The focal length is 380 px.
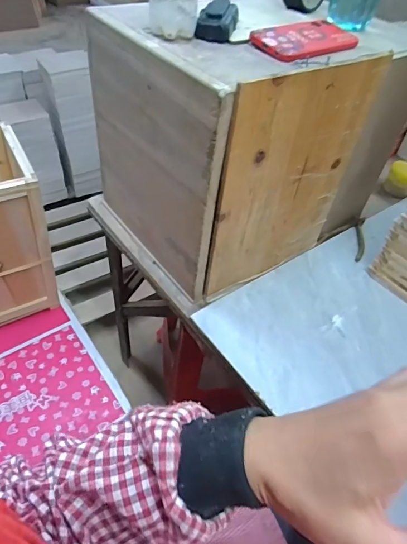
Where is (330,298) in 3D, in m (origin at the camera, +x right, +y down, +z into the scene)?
(0.237, 0.049, 0.714)

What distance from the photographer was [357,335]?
0.662 m

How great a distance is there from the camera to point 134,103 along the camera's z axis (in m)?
0.572

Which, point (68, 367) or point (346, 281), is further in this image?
point (68, 367)

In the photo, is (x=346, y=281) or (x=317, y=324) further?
(x=346, y=281)

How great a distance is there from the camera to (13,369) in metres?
0.850

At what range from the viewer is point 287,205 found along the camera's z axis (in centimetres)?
63.6

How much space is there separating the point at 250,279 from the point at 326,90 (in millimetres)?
344

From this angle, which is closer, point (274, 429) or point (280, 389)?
point (274, 429)

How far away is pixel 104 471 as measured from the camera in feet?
0.804

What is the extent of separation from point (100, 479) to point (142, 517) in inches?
1.35

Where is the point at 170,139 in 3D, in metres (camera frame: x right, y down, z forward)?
(-0.045, -0.184, 0.533)

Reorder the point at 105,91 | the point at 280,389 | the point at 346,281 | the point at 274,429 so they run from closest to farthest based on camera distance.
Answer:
the point at 274,429 < the point at 280,389 < the point at 105,91 < the point at 346,281

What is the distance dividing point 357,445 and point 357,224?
74.6 centimetres

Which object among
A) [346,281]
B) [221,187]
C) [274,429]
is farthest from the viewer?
[346,281]

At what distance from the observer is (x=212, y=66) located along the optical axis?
0.477m

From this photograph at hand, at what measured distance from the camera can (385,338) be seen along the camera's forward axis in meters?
0.661

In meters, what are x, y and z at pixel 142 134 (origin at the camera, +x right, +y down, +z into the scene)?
(-0.094, -0.211, 0.589)

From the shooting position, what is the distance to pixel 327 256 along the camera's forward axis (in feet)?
2.616

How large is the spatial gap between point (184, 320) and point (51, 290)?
0.398 m

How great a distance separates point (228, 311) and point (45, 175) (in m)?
1.335

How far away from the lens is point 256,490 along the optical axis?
0.707 ft

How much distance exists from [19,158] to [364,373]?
0.725 meters
